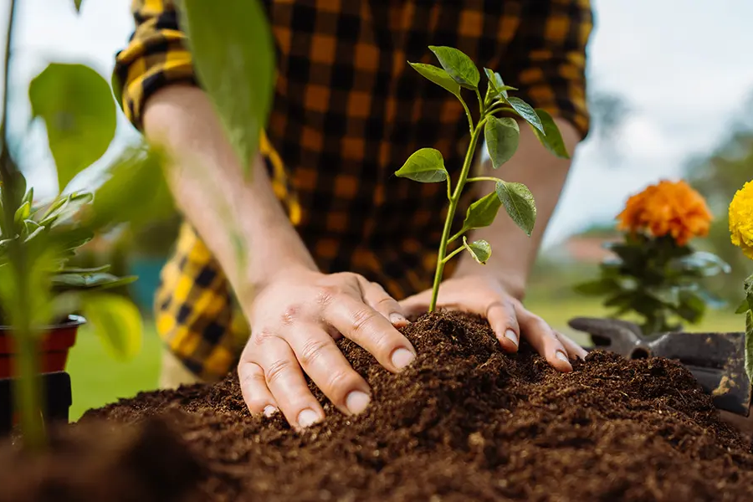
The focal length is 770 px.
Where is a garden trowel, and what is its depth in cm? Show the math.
Pixel: (684, 350)
Opposite edges: (571, 320), (750, 383)
Apparent size = sqrt((750 - 571)^2 + (383 - 320)^2) = 190 px
Physical size ≈ 17.5 cm
Distance from the camera = focal length * physical size / apparent size = 770 * 17.5 / 190 = 70.9 cm
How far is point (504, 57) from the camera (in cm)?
104.4
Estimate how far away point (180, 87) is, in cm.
80.5
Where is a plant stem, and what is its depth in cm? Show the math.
Pixel: (451, 212)
Opposite edges: (427, 310), (478, 91)
Apparent size = sqrt((478 - 427)^2 + (310 - 91)^2) = 225 px
Physical size ≈ 17.0 cm
Distance from the camera = focal length * physical size / apparent size = 770 * 17.0 / 225 = 58.2 cm
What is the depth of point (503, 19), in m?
0.991
